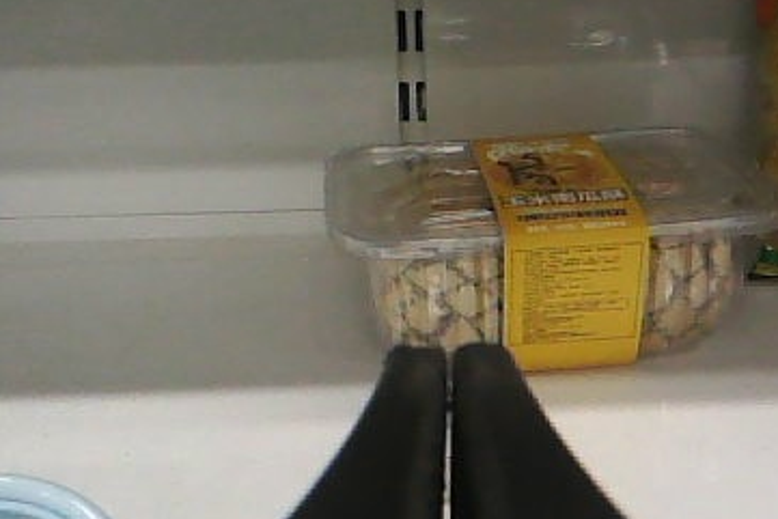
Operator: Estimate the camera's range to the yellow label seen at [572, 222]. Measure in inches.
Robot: ~20.5 in
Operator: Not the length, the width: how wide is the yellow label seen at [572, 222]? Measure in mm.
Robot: ~71 mm
